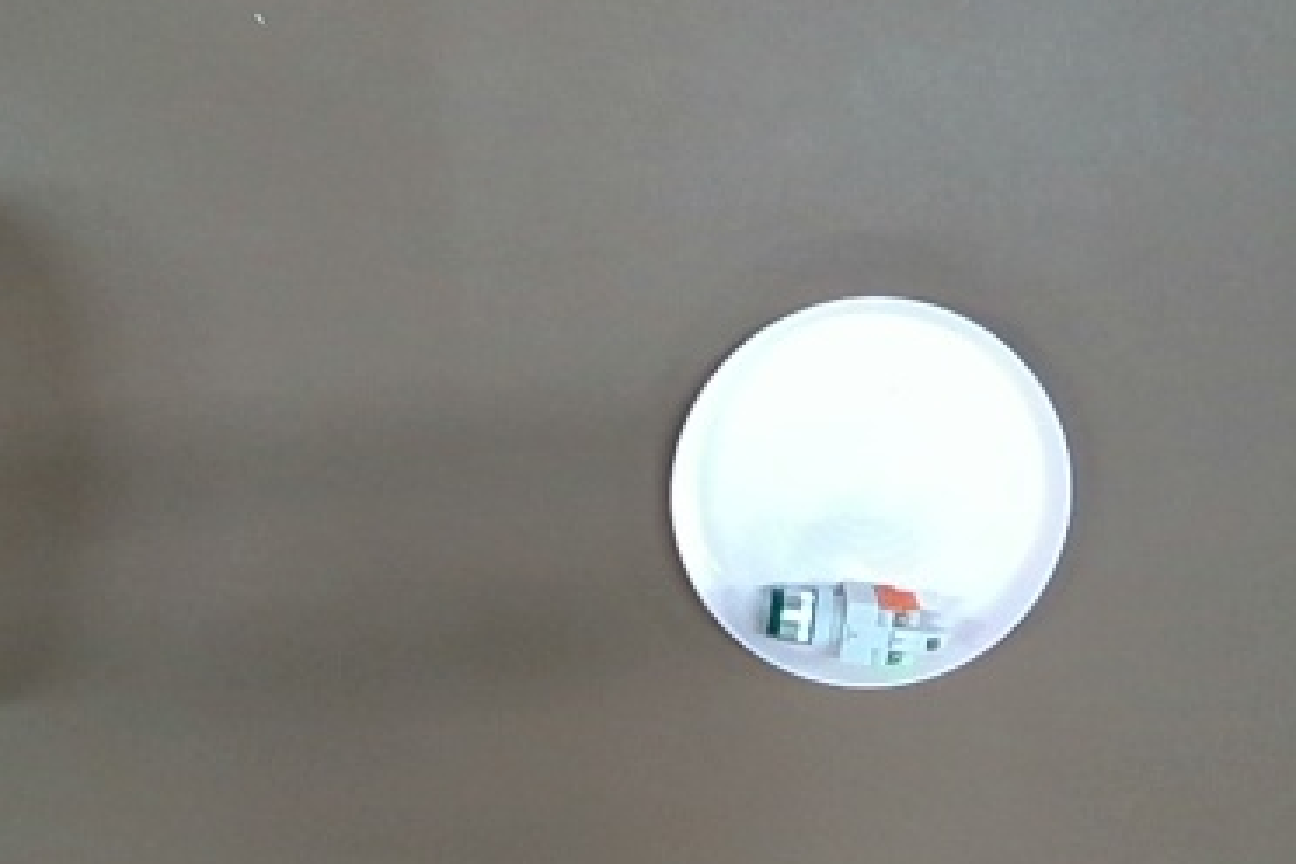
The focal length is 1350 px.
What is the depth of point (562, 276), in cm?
62.9
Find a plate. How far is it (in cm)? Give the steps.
Position in the image: (876, 440)
Edges: (674, 492), (1067, 492)
Size in the image = 1067 - 674 = 393 px
Actual size ≈ 18.3 cm
Depth = focal length × actual size / size in the image = 1350 × 18.3 / 393 = 62.9 cm
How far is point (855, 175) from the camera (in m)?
0.62
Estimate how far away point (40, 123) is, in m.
0.63
